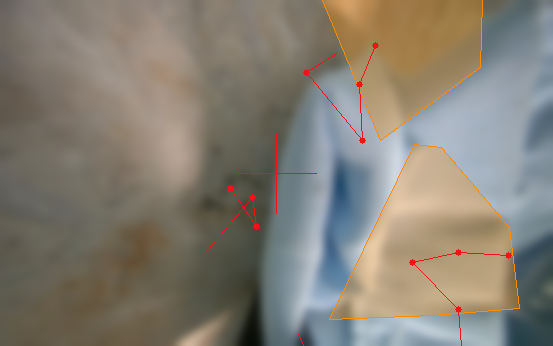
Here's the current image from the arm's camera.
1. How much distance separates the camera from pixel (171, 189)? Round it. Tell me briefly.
Roughly 5 cm.
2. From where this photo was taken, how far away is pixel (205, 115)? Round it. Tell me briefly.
The camera is 5 cm from pixel (205, 115).
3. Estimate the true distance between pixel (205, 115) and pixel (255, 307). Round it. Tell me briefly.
It's about 7 cm.
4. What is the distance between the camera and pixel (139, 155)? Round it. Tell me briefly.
Pixel (139, 155) sits about 4 cm away.
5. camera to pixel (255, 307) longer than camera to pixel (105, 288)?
yes
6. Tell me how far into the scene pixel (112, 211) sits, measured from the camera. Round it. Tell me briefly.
It's about 4 cm away.
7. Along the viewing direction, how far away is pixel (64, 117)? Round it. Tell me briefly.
It's 3 cm away.
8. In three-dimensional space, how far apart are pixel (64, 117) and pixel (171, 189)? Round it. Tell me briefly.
It comes to 2 cm.
